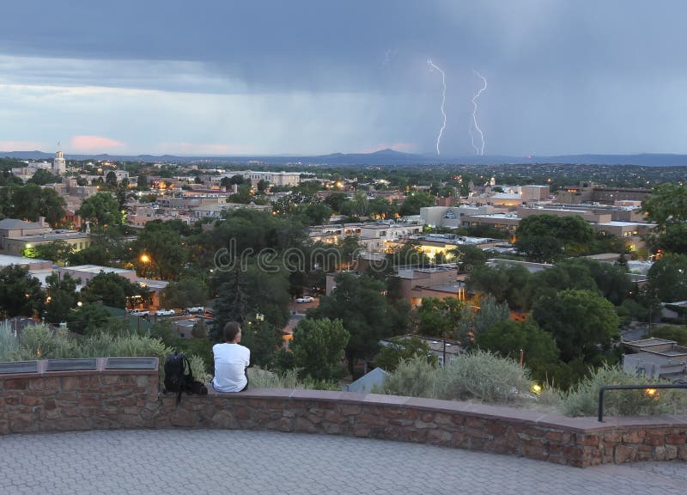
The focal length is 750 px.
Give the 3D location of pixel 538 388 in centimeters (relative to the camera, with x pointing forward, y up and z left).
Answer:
(798, -149, -207)

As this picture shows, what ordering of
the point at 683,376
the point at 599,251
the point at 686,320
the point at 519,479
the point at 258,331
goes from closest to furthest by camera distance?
the point at 519,479 < the point at 683,376 < the point at 258,331 < the point at 686,320 < the point at 599,251

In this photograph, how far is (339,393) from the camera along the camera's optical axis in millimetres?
6555

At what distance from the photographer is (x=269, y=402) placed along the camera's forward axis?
21.0ft

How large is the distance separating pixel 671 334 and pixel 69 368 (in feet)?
69.2

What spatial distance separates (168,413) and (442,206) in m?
64.3

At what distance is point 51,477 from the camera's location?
17.3ft

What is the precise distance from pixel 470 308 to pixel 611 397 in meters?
18.4

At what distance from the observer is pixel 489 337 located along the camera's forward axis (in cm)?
1944

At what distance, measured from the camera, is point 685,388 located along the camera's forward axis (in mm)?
5906

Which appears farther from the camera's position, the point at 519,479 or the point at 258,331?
the point at 258,331

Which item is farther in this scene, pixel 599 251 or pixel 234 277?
pixel 599 251

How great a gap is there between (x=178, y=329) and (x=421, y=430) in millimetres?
19504

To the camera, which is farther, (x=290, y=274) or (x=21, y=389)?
(x=290, y=274)

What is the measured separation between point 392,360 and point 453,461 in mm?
12100

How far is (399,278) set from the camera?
31328 mm

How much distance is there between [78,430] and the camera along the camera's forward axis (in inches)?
249

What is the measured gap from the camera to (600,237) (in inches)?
2024

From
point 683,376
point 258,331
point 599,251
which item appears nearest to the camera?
point 683,376

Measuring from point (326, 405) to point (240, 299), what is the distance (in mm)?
19284

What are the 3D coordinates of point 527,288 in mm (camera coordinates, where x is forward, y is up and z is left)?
(28938, -1566, -7073)

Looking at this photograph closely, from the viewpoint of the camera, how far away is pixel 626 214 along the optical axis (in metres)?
58.6

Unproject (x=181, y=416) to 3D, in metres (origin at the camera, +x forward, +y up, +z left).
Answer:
(6.39, -1.43, 1.37)
